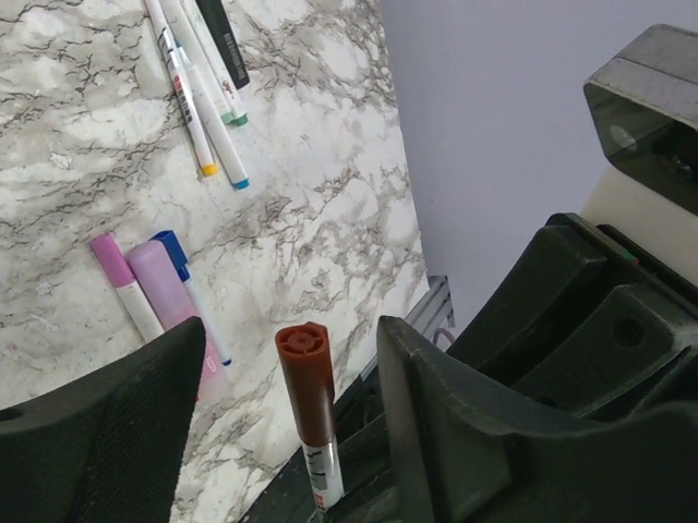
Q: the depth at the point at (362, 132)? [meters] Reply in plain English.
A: The point at (362, 132) appears at a camera distance of 0.556 m.
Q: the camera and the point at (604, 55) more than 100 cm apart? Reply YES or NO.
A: NO
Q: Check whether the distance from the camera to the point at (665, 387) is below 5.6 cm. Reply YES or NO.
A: NO
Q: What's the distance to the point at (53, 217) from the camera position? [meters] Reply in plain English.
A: The point at (53, 217) has a depth from the camera of 0.234 m.
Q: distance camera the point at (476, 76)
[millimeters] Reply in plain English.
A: From the viewpoint of this photo, the point at (476, 76) is 631 mm away.
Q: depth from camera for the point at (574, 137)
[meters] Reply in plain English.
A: The camera sees the point at (574, 137) at a depth of 0.610 m.
